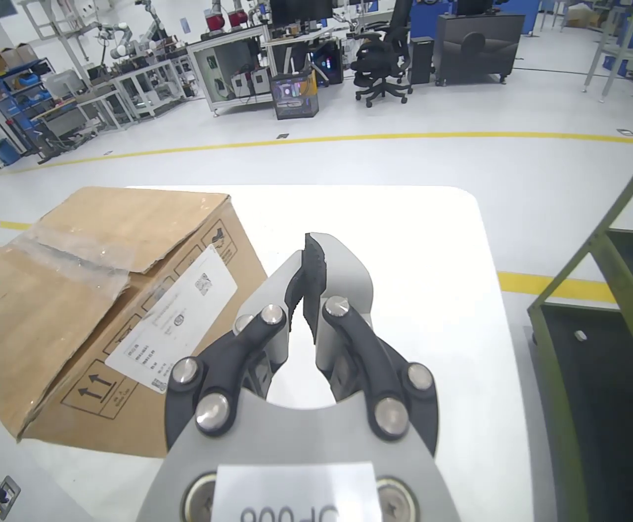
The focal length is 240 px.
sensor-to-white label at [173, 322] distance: 21.3cm
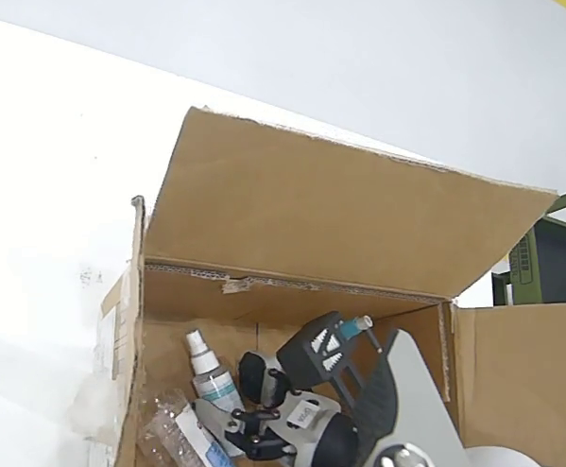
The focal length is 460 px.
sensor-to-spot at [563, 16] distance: 266.0cm
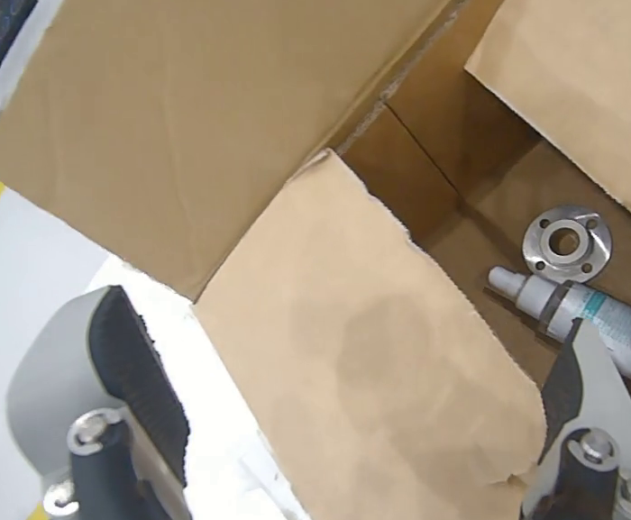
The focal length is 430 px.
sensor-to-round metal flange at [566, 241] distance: 28.9cm
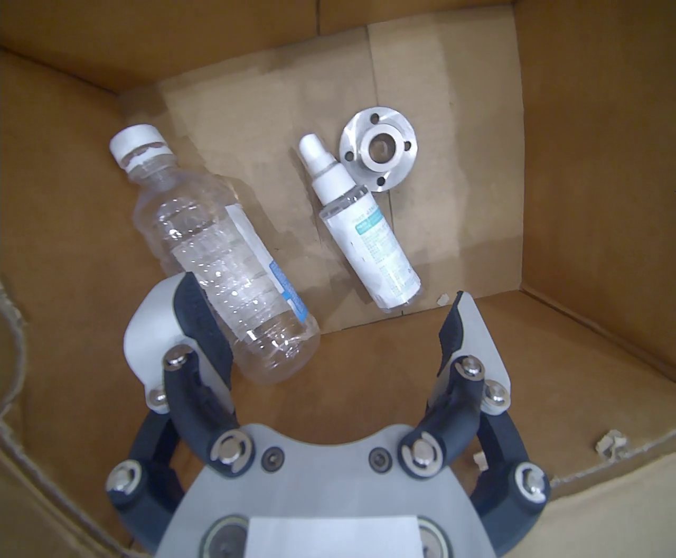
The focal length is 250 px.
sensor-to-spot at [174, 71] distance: 15.3cm
